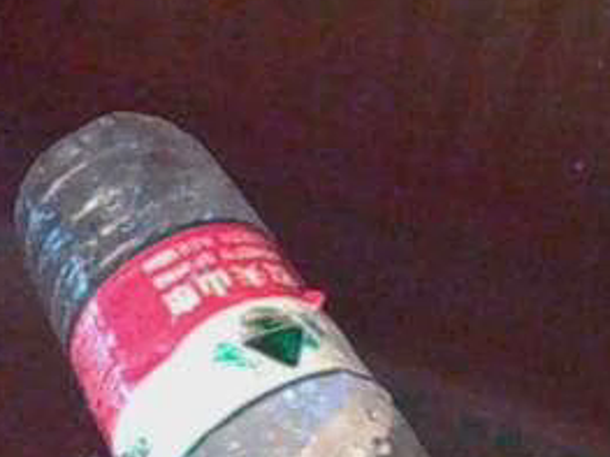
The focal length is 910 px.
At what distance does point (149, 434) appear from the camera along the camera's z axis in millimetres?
196

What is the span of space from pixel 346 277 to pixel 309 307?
0.10m

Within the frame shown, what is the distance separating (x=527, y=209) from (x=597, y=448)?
10.8 cm

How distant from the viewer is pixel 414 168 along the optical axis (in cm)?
36.1

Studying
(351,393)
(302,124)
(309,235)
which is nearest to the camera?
(351,393)

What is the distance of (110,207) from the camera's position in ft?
0.78

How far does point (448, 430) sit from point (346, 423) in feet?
0.28

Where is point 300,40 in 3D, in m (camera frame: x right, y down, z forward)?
(-0.003, -0.087, 0.428)

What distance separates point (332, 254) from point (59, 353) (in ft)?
0.33

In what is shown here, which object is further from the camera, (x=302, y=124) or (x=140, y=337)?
(x=302, y=124)

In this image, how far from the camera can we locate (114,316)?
217 millimetres

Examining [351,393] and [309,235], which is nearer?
[351,393]

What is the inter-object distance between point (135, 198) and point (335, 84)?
18.3 centimetres

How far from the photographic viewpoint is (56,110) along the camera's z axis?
0.38 metres

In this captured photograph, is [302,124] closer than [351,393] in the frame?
No

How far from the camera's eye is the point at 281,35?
1.415 feet

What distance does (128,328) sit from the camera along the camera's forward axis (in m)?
0.21

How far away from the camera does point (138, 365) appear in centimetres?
20.6

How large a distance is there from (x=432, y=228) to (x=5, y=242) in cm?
15.3

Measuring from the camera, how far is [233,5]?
45.0 centimetres

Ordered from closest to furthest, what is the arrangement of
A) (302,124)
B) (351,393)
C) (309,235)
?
1. (351,393)
2. (309,235)
3. (302,124)

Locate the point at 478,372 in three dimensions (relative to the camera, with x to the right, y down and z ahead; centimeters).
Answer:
(5.4, 4.5, 28.5)

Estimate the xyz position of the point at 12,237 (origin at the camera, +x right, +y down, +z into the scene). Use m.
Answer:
(-0.104, 0.003, 0.319)
